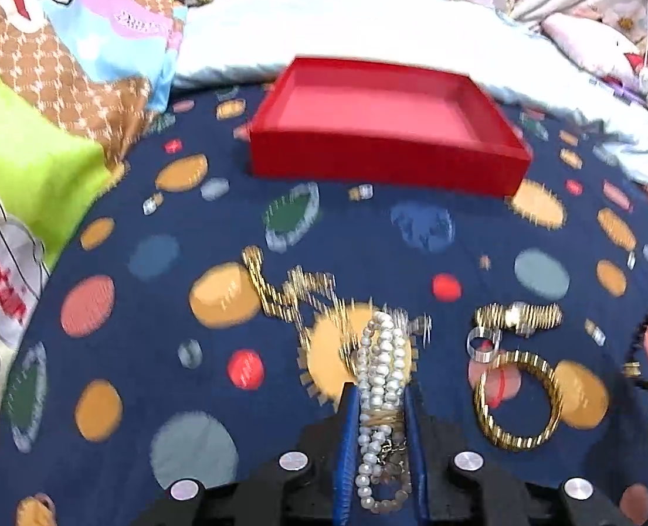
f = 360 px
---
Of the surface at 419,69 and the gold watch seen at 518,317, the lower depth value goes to the gold watch seen at 518,317.
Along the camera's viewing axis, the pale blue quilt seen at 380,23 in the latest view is 68.2 cm out.
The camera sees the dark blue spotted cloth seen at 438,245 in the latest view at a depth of 25.7 cm.
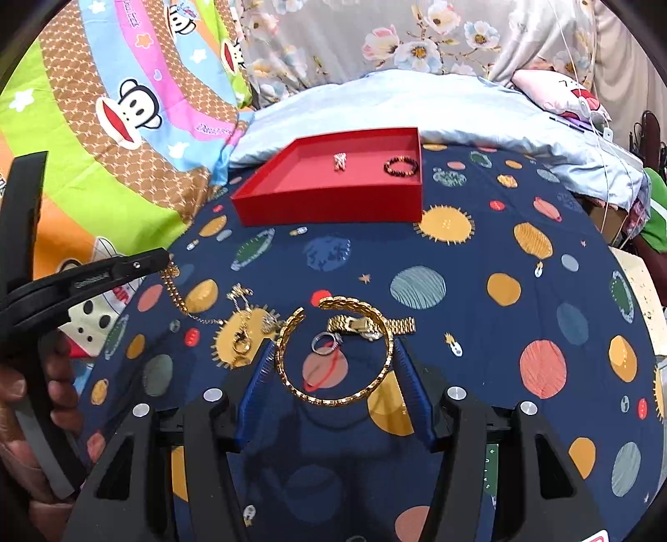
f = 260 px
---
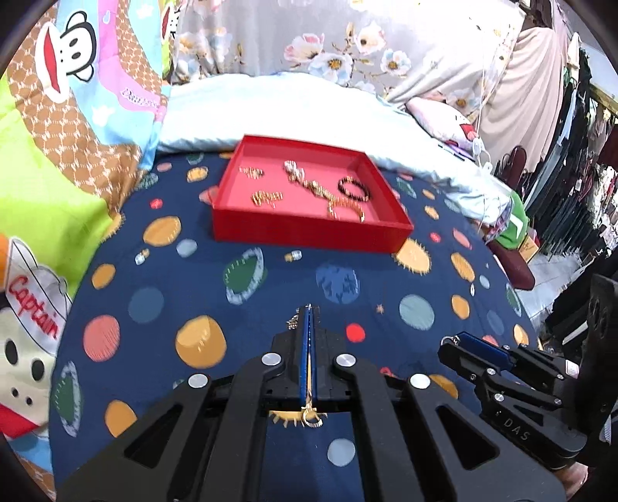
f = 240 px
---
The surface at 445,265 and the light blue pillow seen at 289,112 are 56.2 cm apart.
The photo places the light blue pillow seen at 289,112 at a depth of 59.1 cm.
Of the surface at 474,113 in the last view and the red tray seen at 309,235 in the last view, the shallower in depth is the red tray seen at 309,235 in the last view.
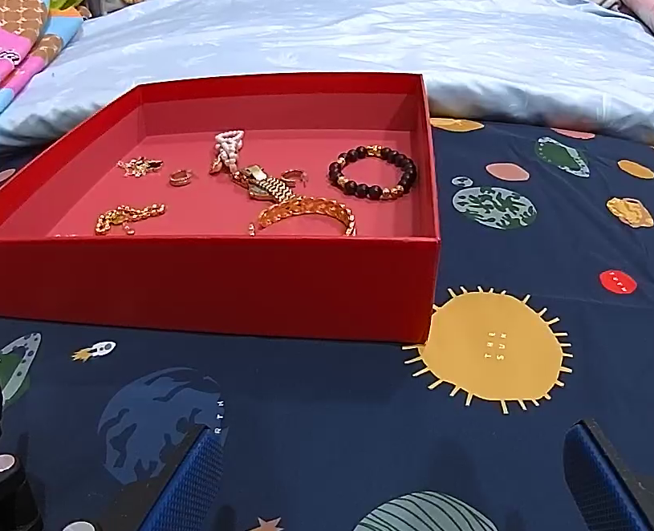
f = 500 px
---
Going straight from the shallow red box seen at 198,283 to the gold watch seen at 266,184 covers 12.7 cm.
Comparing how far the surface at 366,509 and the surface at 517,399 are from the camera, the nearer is the surface at 366,509.
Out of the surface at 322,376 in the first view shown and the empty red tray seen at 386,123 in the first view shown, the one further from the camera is the empty red tray seen at 386,123 in the first view shown.
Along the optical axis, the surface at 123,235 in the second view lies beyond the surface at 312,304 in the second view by 7.4 cm.
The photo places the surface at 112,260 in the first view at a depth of 24.4 cm.
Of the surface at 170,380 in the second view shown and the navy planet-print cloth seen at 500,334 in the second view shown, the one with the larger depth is the surface at 170,380 in the second view shown.
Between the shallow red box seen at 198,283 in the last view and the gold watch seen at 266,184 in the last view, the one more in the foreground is the shallow red box.
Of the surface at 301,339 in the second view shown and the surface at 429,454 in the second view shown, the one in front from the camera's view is the surface at 429,454 in the second view shown.
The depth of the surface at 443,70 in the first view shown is 42.6 cm.
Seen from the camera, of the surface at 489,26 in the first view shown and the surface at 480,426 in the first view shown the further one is the surface at 489,26 in the first view shown.
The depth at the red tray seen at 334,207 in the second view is 28.5 cm.
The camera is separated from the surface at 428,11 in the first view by 88.0 cm.
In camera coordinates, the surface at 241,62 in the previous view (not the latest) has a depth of 84.1 cm.
